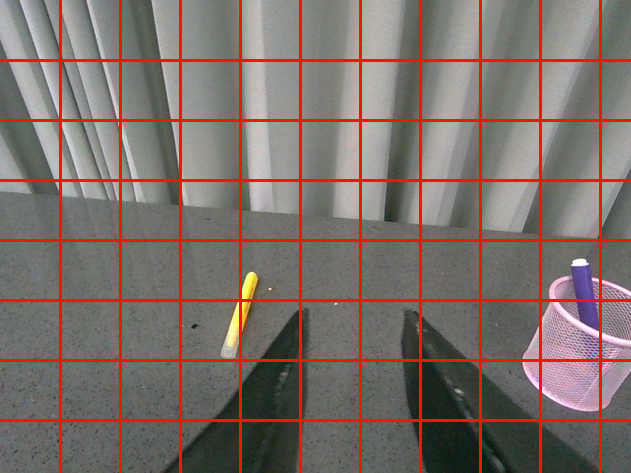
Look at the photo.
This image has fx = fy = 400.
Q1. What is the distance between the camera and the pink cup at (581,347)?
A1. Around 33.6 cm.

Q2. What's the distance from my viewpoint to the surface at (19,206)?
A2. Around 67.1 cm.

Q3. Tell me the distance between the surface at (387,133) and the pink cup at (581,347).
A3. Around 37.7 cm.

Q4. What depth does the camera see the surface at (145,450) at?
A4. Around 31.7 cm.

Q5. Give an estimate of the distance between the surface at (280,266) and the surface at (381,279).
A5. Around 13.9 cm.

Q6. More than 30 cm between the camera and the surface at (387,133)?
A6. Yes.

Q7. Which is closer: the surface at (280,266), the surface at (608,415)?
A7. The surface at (608,415).

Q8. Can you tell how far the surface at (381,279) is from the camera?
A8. Around 53.2 cm.

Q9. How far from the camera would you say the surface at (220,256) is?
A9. Around 56.3 cm.

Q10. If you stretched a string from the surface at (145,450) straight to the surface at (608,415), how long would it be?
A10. Around 41.4 cm.

